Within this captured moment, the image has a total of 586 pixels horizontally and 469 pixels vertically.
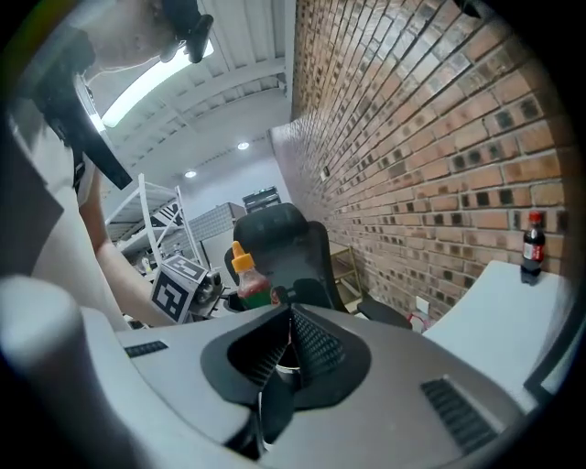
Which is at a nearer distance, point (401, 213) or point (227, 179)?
point (401, 213)

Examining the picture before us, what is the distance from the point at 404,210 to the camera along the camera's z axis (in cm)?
54.4

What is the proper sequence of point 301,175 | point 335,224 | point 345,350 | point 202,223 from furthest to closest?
point 202,223 > point 301,175 > point 335,224 > point 345,350

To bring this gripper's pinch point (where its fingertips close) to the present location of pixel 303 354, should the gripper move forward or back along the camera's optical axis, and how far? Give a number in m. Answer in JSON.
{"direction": "back", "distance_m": 0.023}

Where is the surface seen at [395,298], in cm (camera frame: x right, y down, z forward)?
(72.6, 45.4, 77.9)

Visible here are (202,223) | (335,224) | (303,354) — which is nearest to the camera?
(303,354)

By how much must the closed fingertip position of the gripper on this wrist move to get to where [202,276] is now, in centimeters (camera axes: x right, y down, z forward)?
(-13.2, 1.5, 8.5)

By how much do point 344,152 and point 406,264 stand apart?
815 millimetres

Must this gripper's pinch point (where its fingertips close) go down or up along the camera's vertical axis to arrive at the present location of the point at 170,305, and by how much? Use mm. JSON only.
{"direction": "down", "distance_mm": 44}

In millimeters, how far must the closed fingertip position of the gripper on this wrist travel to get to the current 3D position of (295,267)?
531

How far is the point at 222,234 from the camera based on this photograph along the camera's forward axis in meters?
2.683

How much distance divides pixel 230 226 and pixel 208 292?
272.4cm

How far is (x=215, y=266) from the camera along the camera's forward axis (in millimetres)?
2668

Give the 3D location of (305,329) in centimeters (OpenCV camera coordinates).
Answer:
(1.0, 6.6, 8.3)

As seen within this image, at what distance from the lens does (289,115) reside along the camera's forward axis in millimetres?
1573

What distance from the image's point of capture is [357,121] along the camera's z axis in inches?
23.05

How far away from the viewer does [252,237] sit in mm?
605

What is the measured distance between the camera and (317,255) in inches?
24.92

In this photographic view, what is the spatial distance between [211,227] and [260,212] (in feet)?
8.351

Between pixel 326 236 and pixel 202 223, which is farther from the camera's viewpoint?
pixel 202 223

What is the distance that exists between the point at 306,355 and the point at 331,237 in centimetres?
191.4

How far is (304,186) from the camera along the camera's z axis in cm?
246.0

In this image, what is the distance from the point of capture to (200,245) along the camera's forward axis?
266.6 centimetres

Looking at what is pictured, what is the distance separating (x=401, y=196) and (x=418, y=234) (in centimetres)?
19.0

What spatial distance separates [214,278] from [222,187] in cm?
437.3

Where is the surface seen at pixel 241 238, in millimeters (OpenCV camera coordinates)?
(-224, 24, 599)
